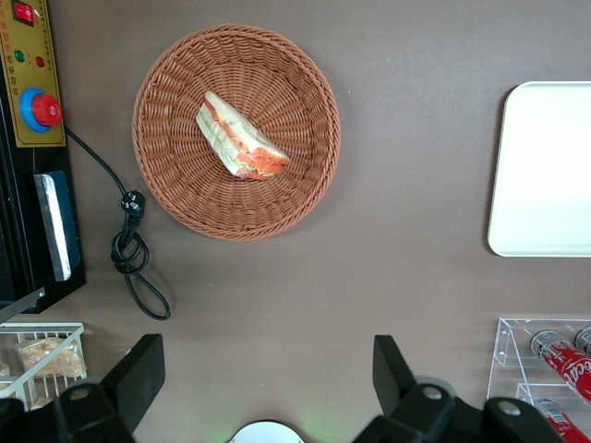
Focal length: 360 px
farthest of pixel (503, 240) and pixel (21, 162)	pixel (503, 240)
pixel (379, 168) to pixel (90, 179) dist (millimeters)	461
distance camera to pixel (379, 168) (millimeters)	557
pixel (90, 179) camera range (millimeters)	573
